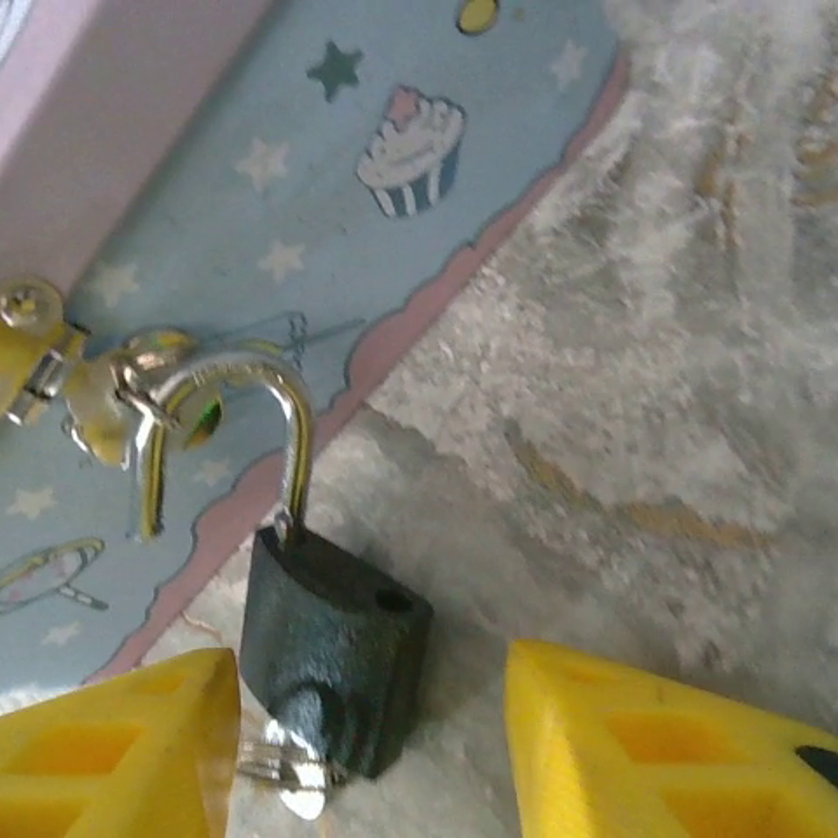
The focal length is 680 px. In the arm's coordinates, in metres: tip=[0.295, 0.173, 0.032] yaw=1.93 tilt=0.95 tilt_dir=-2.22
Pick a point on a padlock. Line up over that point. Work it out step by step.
Padlock: pixel (330, 648)
Where the gripper would land: (395, 676)
Offset right in the image ≈ -0.009 m
Offset up in the image ≈ 0.004 m
Image right, in the arm's axes = (cos(yaw), sin(yaw)) = (cos(1.93), sin(1.93)) = (-0.352, 0.936)
Image up, in the arm's axes = (-sin(yaw), cos(yaw)) = (-0.936, -0.352)
Move = offset right * image right + offset up * image up = -0.009 * (-0.352, 0.936) + 0.004 * (-0.936, -0.352) = (-0.001, -0.010) m
Target = tip + move = (0.295, 0.173) + (-0.001, -0.010) = (0.294, 0.163) m
Length of the move = sqrt((-0.001)^2 + (-0.010)^2) = 0.010 m
Lined up already (within 0.02 m)? 0.010 < 0.02, so yes
